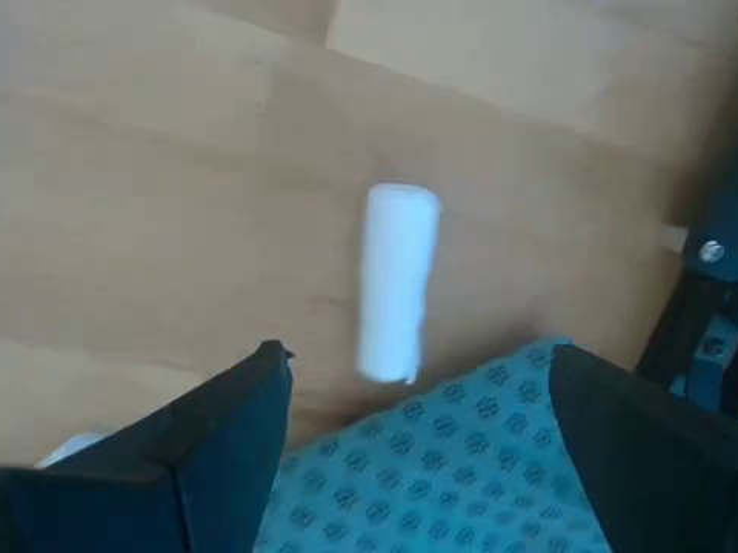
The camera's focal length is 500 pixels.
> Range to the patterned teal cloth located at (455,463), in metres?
0.211
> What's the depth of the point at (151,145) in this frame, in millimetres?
183
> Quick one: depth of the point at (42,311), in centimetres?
19.8
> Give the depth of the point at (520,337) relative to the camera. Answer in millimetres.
232
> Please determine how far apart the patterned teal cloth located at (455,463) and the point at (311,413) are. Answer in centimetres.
6.9
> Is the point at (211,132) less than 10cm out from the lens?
No
